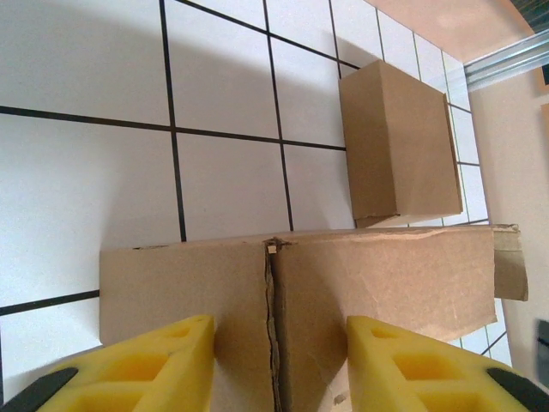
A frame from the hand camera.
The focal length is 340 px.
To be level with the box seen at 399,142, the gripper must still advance 255 millimeters.
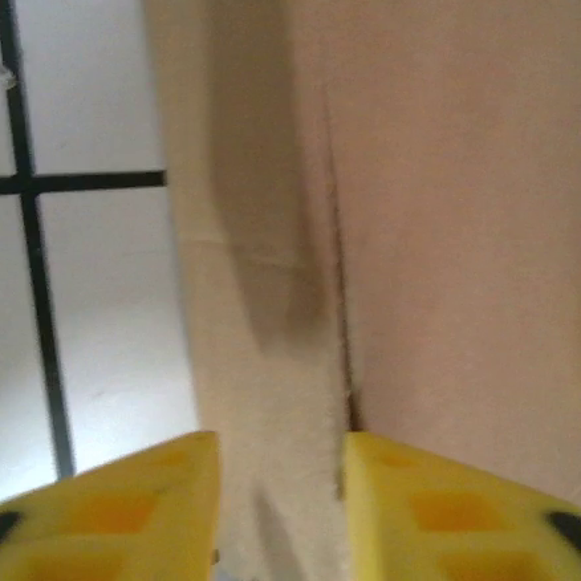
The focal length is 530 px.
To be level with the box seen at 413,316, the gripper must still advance 24 millimeters.
